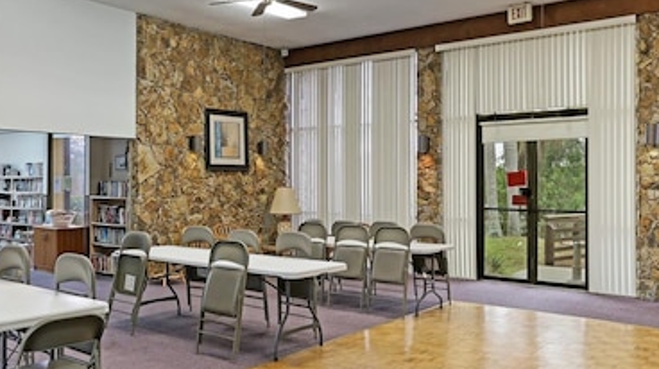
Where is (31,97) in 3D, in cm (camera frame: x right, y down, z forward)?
(-369, -107, 728)

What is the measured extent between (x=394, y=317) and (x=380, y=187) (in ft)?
12.1

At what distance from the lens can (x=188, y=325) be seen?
242 inches

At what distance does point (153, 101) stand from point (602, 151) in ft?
20.4

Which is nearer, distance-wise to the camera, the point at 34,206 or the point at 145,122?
the point at 145,122

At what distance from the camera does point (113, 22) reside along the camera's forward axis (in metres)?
8.28

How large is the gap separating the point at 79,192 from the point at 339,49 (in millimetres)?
5199

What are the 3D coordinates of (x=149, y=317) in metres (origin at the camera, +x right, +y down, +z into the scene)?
(-1.94, 1.43, 6.43)

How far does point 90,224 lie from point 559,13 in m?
7.53

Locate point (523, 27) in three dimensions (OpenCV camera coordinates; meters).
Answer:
(2.69, -2.19, 8.85)

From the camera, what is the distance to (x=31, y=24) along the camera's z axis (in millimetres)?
7250

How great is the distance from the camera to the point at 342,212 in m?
10.5

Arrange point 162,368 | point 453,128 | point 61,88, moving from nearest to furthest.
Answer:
point 162,368 → point 61,88 → point 453,128

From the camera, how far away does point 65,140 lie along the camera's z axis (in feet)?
35.6

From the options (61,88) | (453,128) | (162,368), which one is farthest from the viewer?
(453,128)

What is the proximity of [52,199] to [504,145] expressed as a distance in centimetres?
785

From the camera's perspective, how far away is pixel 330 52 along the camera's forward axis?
1075 centimetres

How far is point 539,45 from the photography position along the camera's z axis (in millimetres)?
8793

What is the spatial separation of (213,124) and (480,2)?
14.4ft

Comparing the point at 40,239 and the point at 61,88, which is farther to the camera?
the point at 40,239

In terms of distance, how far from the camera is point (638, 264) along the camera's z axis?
8.06 metres

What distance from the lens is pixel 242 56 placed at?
409 inches

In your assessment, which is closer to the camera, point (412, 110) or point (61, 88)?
point (61, 88)
